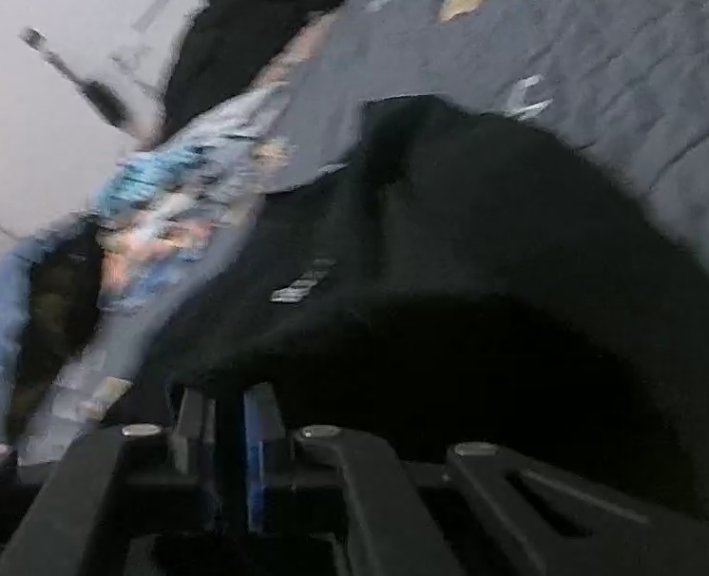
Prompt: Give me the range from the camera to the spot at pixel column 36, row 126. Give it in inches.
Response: Around 90.9 inches.

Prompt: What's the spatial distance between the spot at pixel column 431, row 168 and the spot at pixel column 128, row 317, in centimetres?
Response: Just about 69.4 centimetres.

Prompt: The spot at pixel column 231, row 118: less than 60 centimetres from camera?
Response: Nope

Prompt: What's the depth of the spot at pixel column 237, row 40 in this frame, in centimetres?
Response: About 155.8 centimetres from the camera.

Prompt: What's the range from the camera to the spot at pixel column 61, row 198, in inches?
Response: I'd say 98.6 inches.

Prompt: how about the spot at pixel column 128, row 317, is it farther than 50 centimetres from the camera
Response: Yep

